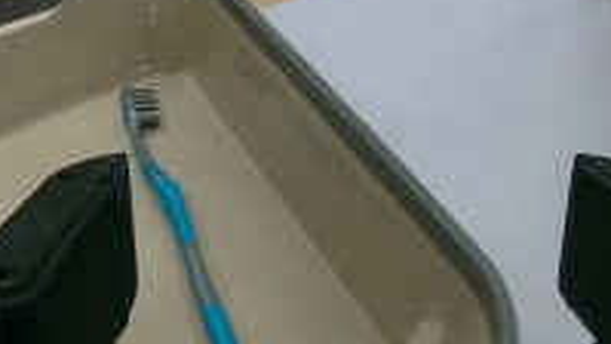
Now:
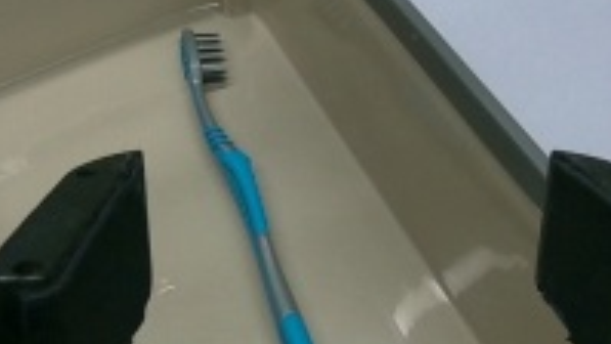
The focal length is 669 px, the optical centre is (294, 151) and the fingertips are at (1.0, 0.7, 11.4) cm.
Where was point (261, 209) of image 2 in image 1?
[188, 224]
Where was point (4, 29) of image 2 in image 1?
out of view
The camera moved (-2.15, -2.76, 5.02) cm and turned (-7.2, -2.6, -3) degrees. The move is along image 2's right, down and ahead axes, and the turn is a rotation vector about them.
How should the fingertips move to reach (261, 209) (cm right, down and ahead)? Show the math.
Match in image 1: (188, 224)
Lens distortion: small
Corrected for the turn = (188, 224) rotated by (7.2, 2.6, 3) degrees = (218, 135)
Disparity in y = 135 - 209 = -74 px
Pixels from centre = 135 - 151 = -16 px
Depth = (focal length · move down - pixels from centre · move ahead) / disparity = (669 · (-2.76) - (-16) · 5.02) / (-74) = (-1846.44 - (-80.32)) / (-74) = -1766.12 / (-74) = 23.9 cm
Right of the camera = (x - centre x) · depth / focal length = (261 - 294) · 23.9 / 669 = -1.2 cm
Down from the camera = (y - centre y) · depth / focal length = (209 - 151) · 23.9 / 669 = 2.1 cm
Offset = (right, down, depth) - fingertips = (-1.2, 2.1, 23.9) - (1.0, 0.7, 11.4) = (-2.2, 1.4, 12.5) cm
Would closing now pinch that exact spot? no
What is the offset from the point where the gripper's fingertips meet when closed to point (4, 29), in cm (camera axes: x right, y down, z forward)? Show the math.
Match in image 1: out of view, so can't triangulate
Depth by eye ≈ 27.2 cm
Right of the camera = (x - centre x) · depth / focal length = (4 - 294) · 27.2 / 669 = -11.8 cm
Down from the camera = (y - centre y) · depth / focal length = (29 - 151) · 27.2 / 669 = -5.0 cm
Offset = (right, down, depth) - fingertips = (-11.8, -5.0, 27.2) - (1.0, 0.7, 11.4) = (-12.8, -5.7, 15.8) cm
Would closing now pinch that exact spot? no
